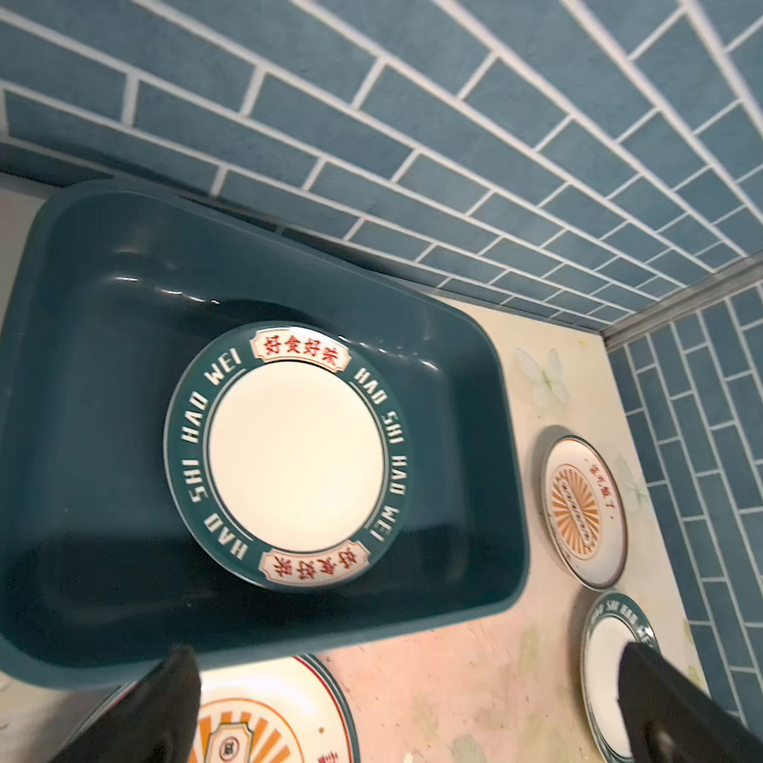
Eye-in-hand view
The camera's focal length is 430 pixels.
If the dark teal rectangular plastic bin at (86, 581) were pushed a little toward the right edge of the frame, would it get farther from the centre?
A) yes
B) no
B
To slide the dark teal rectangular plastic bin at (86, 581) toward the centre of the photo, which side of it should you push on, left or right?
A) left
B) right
A
